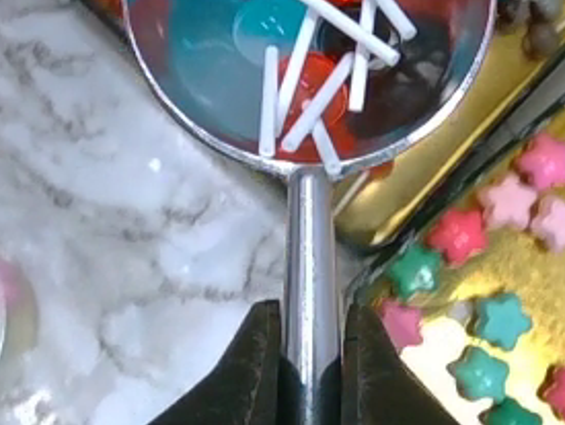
(1) Which one is more in the foreground, pixel (206, 70) or pixel (130, 335)?
Solution: pixel (206, 70)
(2) At what distance from the camera does pixel (303, 401) appear? I need it in millimetres.
Solution: roughly 112 mm
(3) Please estimate how far pixel (206, 70) lies from pixel (44, 85). I need it in millimetres.
Solution: roughly 223 mm
(4) Say how far pixel (426, 85) is from pixel (303, 401). I need it in millimetres.
Solution: roughly 57 mm
(5) How far does the camera sit from pixel (426, 85)? I need it in millimetres.
Solution: roughly 135 mm
(6) Pixel (337, 56) — depth? I need it in millimetres.
Solution: roughly 137 mm
(7) What depth does the camera see pixel (561, 380) at? I need it in millimetres.
Solution: roughly 314 mm
